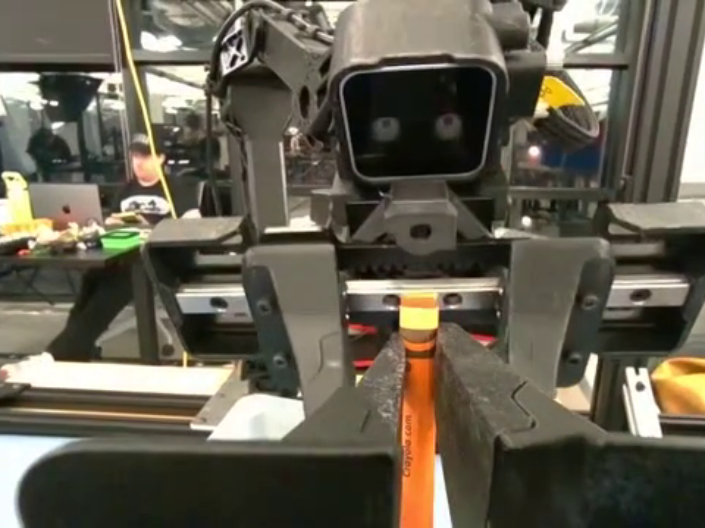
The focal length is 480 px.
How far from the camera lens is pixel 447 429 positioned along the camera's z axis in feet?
0.292

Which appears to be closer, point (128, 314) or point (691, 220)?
point (691, 220)

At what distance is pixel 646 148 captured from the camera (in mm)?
408

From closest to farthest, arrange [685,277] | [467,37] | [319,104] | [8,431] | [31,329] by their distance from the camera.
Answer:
[467,37]
[685,277]
[319,104]
[8,431]
[31,329]

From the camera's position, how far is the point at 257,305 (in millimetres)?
148

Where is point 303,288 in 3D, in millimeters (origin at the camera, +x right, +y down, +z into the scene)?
(-14, 7, 141)

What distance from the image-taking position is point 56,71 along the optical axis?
2957 mm

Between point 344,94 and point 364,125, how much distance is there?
0.038 ft

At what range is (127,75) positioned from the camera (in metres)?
2.910

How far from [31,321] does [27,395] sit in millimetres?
2943

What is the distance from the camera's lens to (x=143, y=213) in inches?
95.89

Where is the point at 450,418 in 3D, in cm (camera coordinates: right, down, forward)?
(1.8, 2.9, 8.7)

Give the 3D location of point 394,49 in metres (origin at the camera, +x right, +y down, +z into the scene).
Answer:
(0.011, -0.058, 0.128)

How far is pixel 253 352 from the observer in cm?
17.8

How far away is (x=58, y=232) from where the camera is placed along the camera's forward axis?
189.1cm

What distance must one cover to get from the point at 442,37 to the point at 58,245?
1.983 metres

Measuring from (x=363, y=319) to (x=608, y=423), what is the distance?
0.415 m

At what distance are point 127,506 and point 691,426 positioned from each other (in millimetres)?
636

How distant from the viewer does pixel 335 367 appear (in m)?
0.135

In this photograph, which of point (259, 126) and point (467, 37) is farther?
point (259, 126)

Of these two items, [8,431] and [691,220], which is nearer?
[691,220]

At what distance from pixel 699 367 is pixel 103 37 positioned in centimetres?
325.7

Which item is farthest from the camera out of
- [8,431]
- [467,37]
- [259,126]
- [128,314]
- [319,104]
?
[128,314]
